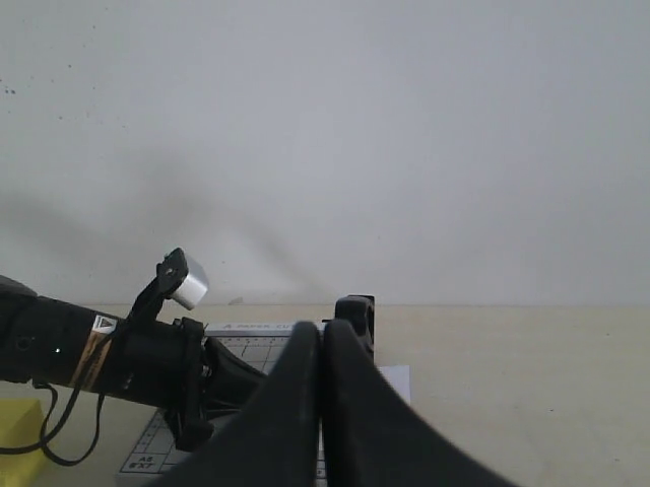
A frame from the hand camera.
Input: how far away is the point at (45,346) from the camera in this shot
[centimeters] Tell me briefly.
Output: Depth: 32.7 cm.
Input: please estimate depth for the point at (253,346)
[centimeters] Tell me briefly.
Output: It's 54.5 cm away.
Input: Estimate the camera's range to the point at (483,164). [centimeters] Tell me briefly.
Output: 63.4 cm from the camera.
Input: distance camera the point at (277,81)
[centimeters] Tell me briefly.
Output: The camera is 62.4 cm from the point at (277,81).
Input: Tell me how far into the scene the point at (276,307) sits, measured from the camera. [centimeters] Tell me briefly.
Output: Approximately 71.7 cm.
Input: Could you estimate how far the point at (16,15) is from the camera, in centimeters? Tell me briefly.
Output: Roughly 62.9 cm.
